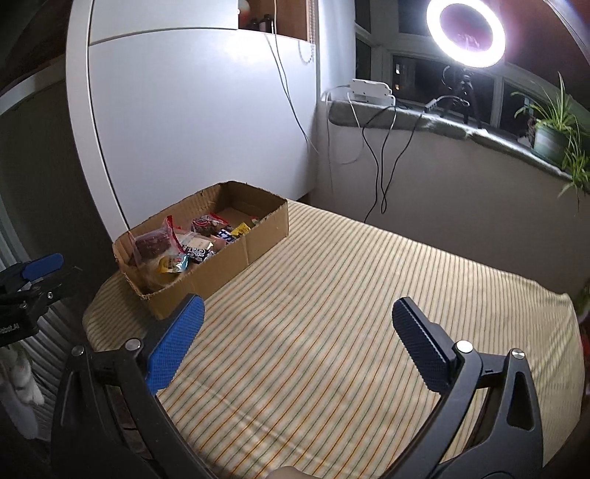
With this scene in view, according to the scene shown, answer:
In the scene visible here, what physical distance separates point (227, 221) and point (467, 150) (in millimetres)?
614

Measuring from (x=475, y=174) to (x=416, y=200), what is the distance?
0.203 metres

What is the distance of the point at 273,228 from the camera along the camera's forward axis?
340 mm

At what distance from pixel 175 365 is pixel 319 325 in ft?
0.654

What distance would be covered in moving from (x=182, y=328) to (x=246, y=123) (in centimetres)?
48.8

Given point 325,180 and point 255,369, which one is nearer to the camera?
point 255,369

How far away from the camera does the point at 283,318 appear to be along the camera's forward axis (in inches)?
10.03

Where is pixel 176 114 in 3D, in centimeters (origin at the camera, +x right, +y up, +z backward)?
(-21.5, 21.1, -32.4)

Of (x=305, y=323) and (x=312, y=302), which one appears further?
(x=312, y=302)

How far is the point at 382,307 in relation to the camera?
261 millimetres

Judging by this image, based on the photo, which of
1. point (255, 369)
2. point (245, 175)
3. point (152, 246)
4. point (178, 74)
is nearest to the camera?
point (255, 369)

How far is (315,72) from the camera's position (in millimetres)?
580

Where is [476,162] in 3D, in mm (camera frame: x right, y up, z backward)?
(476, 188, -441)

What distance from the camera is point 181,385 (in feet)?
0.576

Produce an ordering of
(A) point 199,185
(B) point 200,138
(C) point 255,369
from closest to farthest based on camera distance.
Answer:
(C) point 255,369 → (B) point 200,138 → (A) point 199,185

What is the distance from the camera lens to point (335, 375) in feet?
0.635

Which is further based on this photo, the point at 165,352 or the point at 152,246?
the point at 152,246

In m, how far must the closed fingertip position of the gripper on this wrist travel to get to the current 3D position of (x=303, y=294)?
0.161

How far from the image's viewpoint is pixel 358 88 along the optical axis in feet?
1.962

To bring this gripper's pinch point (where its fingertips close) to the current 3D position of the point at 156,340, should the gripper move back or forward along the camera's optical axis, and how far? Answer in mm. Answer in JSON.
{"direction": "back", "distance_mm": 64}

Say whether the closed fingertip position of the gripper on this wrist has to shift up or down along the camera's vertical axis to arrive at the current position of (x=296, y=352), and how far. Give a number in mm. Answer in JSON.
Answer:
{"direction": "down", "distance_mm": 89}

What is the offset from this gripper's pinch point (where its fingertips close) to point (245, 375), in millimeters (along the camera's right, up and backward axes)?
(-53, -108, -65)

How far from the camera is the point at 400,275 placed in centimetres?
30.2

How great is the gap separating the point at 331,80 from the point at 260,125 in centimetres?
36.3

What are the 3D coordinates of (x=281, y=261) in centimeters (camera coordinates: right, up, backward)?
(-2.2, -4.2, -33.5)

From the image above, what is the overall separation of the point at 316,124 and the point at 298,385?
0.709 m

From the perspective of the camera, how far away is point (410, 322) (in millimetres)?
82
